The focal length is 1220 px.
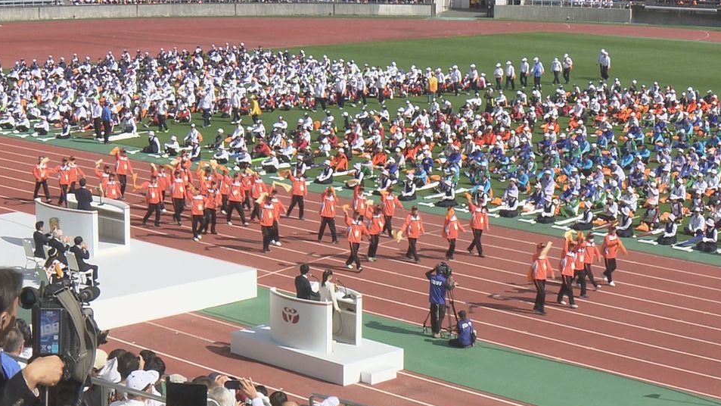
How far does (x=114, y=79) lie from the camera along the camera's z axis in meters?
41.2

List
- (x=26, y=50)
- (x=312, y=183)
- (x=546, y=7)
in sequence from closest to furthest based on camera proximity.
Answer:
(x=312, y=183) → (x=26, y=50) → (x=546, y=7)

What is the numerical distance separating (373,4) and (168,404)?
67802 millimetres

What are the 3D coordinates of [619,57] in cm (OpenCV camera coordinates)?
(1151, -646, 5417)

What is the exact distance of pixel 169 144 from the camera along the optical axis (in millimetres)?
33217

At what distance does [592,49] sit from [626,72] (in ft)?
25.3

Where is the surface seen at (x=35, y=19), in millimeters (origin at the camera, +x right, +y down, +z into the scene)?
(-17219, -9733, 65272)

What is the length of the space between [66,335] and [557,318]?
51.8ft

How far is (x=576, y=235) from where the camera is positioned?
24.5 metres

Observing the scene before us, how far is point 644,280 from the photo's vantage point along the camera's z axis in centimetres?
2190

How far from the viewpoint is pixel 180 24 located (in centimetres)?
6579

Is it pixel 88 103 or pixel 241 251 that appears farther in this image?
pixel 88 103

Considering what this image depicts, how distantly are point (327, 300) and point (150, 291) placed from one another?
3.37 meters

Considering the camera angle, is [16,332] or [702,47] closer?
[16,332]

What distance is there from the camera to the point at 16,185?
29549 millimetres

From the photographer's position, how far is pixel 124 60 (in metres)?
46.2

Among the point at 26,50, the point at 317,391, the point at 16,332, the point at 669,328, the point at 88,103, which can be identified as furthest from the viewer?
the point at 26,50

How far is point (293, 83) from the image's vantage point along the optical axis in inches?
1643

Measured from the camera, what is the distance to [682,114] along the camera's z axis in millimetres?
36853

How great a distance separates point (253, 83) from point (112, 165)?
11179mm

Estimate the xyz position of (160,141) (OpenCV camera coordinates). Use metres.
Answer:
(-5.70, -1.76, 35.04)

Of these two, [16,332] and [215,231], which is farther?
[215,231]

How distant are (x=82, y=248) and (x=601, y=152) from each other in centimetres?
1625
